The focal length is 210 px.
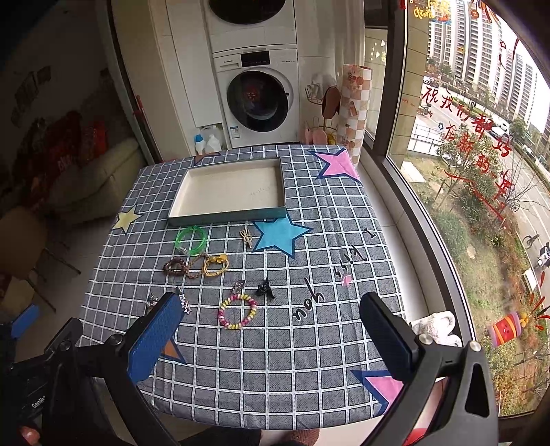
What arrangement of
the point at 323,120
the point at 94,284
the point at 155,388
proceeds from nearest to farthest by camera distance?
the point at 155,388 → the point at 94,284 → the point at 323,120

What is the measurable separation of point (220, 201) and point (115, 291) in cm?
36.2

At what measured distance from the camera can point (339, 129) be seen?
116.0 cm

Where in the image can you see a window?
(480, 136)

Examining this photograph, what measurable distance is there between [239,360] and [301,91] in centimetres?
165.4

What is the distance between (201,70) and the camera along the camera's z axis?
1142mm

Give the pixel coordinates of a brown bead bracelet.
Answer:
[175,267]

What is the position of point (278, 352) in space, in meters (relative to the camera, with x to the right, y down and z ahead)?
(0.016, 0.200, 0.317)

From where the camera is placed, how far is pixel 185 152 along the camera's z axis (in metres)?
1.390

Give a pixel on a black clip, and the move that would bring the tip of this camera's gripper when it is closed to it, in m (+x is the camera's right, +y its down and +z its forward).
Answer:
(264, 288), offset (-0.011, 0.063, 0.249)

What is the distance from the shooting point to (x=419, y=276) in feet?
2.946

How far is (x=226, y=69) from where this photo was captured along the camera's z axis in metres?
1.144

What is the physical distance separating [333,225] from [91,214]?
1.689 meters

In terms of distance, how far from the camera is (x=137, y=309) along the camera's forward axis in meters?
0.375

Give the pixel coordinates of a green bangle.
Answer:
[191, 240]

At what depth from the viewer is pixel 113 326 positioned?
349 mm

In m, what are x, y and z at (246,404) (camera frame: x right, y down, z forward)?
(-0.037, 0.280, 0.262)

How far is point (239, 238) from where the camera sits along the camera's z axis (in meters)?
0.468

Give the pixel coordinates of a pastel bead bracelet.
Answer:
(238,309)

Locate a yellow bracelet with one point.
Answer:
(215, 264)

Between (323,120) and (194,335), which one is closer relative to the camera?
(194,335)

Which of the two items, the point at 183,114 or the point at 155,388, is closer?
the point at 155,388

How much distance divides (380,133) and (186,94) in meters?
1.445
